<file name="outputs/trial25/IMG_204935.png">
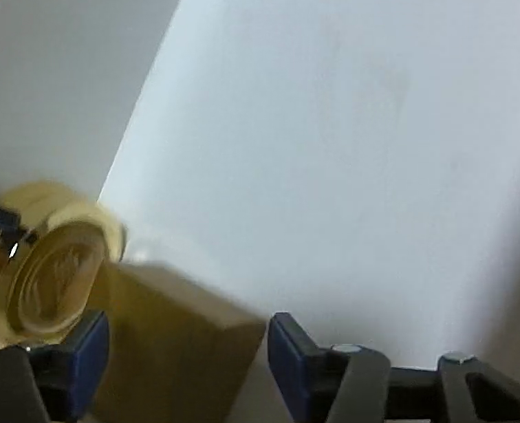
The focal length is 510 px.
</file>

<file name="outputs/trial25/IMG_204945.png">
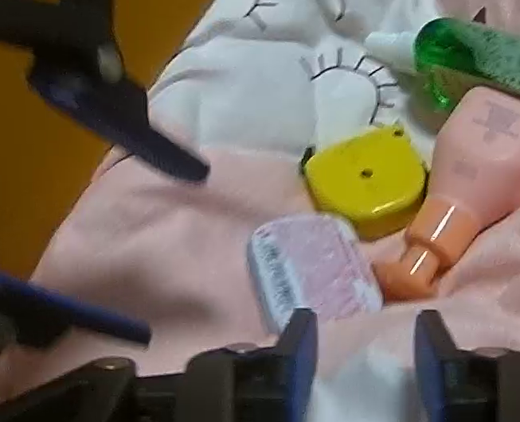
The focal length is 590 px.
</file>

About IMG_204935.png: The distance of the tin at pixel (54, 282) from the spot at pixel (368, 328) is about 0.13 metres.
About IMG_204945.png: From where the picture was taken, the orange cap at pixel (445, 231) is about 0.24 metres away.
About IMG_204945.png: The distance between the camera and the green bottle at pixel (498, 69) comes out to 0.25 metres.
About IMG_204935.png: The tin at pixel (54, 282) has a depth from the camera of 0.20 metres.
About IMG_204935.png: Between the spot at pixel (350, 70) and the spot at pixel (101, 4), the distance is 0.11 metres.
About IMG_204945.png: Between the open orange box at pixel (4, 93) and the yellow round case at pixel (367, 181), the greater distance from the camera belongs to the yellow round case.
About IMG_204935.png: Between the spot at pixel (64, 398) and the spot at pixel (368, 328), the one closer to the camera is the spot at pixel (64, 398).
